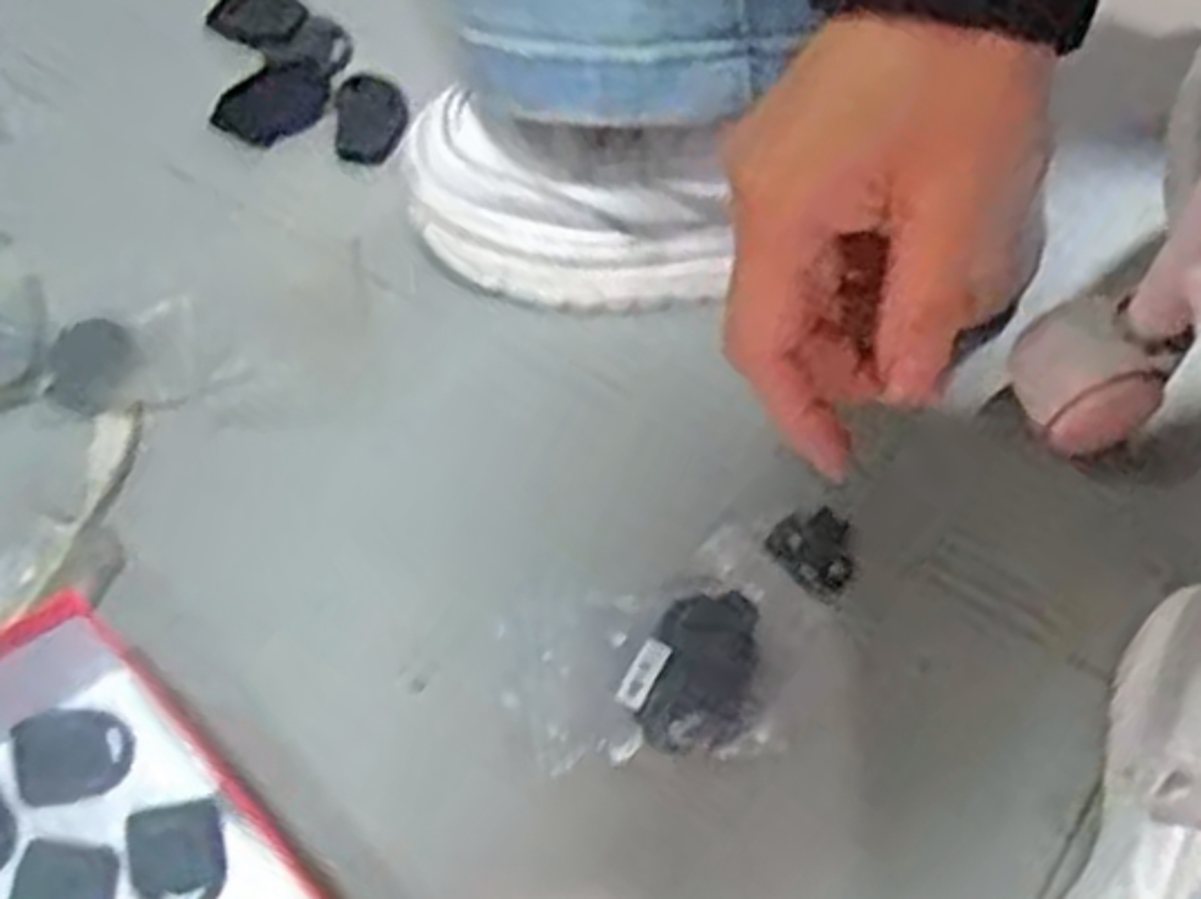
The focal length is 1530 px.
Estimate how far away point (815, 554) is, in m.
0.560
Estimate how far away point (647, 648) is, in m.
0.534
